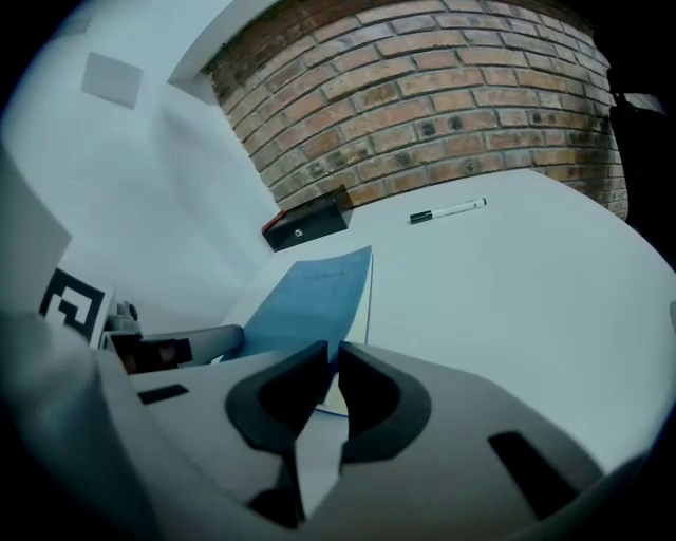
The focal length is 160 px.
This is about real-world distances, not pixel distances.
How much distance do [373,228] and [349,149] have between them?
247mm

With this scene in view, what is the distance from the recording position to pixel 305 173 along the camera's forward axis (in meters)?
0.436

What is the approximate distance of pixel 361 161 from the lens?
0.384 m

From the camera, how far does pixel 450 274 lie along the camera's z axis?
157mm

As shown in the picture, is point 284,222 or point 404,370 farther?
point 284,222

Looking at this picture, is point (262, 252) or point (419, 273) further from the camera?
point (262, 252)

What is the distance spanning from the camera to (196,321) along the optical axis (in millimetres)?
260

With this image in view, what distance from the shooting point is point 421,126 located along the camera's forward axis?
0.960 ft

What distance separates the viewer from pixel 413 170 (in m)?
0.369

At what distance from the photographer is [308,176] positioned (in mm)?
440

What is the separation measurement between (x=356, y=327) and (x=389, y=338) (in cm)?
3.7

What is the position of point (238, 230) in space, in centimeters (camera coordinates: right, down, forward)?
(-27.2, -9.5, 39.0)

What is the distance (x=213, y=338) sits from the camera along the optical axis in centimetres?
11.3

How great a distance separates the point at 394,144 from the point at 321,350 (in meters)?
0.468

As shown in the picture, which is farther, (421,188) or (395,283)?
(421,188)

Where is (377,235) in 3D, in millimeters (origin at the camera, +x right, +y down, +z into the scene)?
(75, -57, 291)

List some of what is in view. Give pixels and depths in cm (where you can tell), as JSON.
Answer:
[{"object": "pen", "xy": [448, 210], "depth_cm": 23.8}, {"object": "notebook", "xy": [313, 296]}]

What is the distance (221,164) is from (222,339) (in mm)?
475
